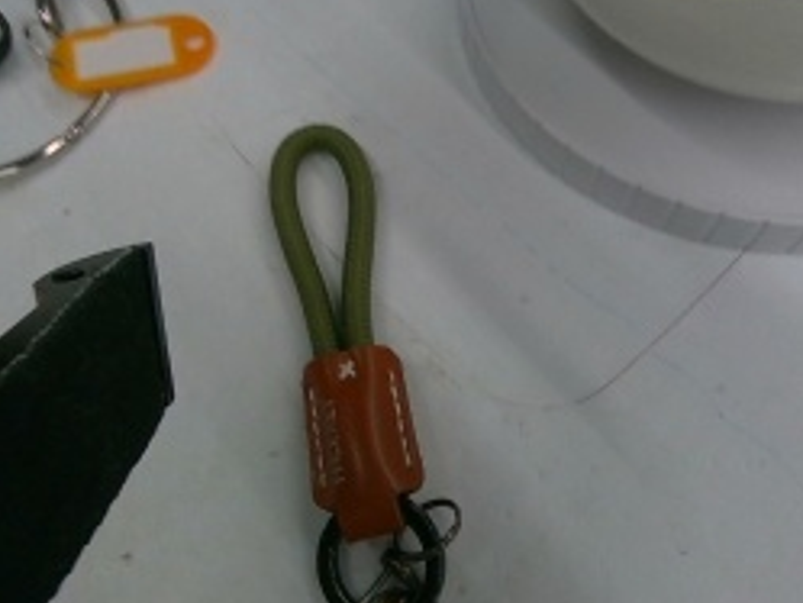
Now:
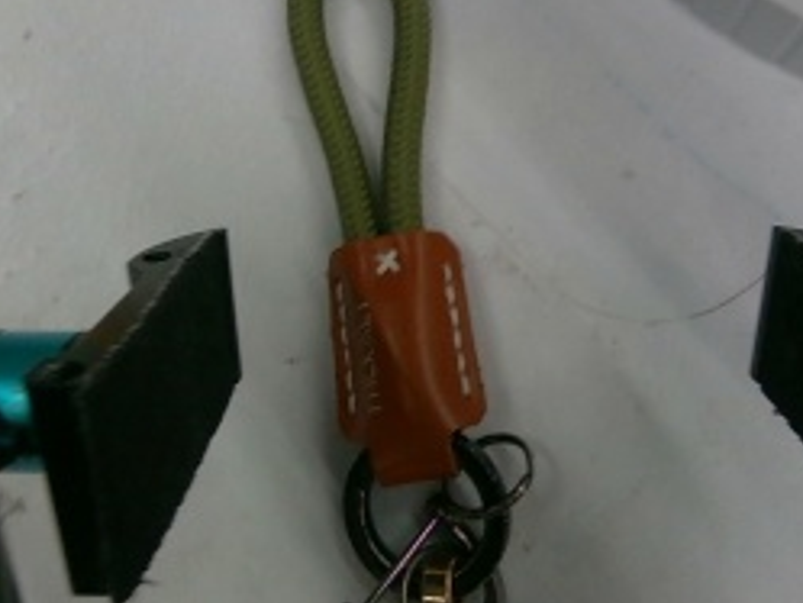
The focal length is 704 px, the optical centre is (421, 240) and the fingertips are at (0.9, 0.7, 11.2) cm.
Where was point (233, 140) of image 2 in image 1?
[228, 286]
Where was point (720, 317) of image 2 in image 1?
[597, 402]
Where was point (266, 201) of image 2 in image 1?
[254, 332]
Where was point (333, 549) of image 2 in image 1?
out of view
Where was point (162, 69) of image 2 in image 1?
[173, 234]
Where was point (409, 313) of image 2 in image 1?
[363, 406]
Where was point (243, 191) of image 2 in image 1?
[236, 325]
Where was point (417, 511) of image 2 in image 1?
[376, 564]
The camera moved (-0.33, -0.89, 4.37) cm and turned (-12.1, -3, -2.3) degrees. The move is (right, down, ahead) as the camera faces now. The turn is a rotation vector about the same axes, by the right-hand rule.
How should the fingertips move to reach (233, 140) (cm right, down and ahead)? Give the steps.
Same point in image 1: (228, 286)
Lens distortion: small
Corrected for the turn = (228, 286) rotated by (12.1, 3, 2.3) degrees = (267, 130)
Disparity in x = 267 − 233 = 34 px
Pixels from centre = 267 − 421 = -154 px
Depth = (focal length × move right − pixels from centre × move ahead) ÷ disparity = (704 × (-0.33) − (-154) × 4.37) ÷ 34 = (-232.32 − (-672.98)) ÷ 34 = 440.66 ÷ 34 = 13.0 cm
Right of the camera = (x − centre x) × depth ÷ focal length = (233 − 421) × 13.0 ÷ 704 = -3.5 cm
Down from the camera = (y − centre y) × depth ÷ focal length = (140 − 240) × 13.0 ÷ 704 = -1.8 cm
From the fingertips = (right, down, depth) − fingertips = (-3.5, -1.8, 13.0) − (0.9, 0.7, 11.2) = (-4.4, -2.5, 1.8) cm
Between the fingers? no
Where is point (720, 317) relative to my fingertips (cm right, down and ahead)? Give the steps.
Same point in image 1: (597, 402)
Lens distortion: small
Corrected for the turn = (597, 402) rotated by (12.1, 3, 2.3) degrees = (628, 259)
Disparity in x = 628 − 720 = -92 px
Pixels from centre = 628 − 421 = 207 px
Depth = (focal length × move right − pixels from centre × move ahead) ÷ disparity = (704 × (-0.33) − 207 × 4.37) ÷ (-92) = (-232.32 − 904.59) ÷ (-92) = -1136.91 ÷ (-92) = 12.4 cm
Right of the camera = (x − centre x) × depth ÷ focal length = (720 − 421) × 12.4 ÷ 704 = 5.3 cm
Down from the camera = (y − centre y) × depth ÷ focal length = (317 − 240) × 12.4 ÷ 704 = 1.4 cm
From the fingertips = (right, down, depth) − fingertips = (5.3, 1.4, 12.4) − (0.9, 0.7, 11.2) = (4.4, 0.7, 1.2) cm
Between the fingers? maybe
